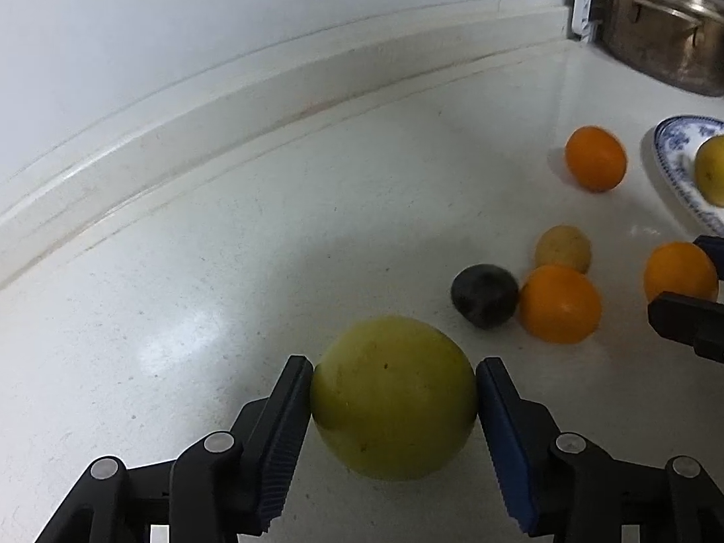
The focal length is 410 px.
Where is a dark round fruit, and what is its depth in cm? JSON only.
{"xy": [484, 292], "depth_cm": 15.5}
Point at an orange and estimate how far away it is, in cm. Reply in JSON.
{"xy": [558, 298], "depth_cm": 14.5}
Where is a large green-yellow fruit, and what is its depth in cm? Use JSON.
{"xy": [393, 391], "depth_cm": 9.3}
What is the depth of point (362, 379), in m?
0.095
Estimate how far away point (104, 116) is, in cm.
21.0
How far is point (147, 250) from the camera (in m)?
0.210
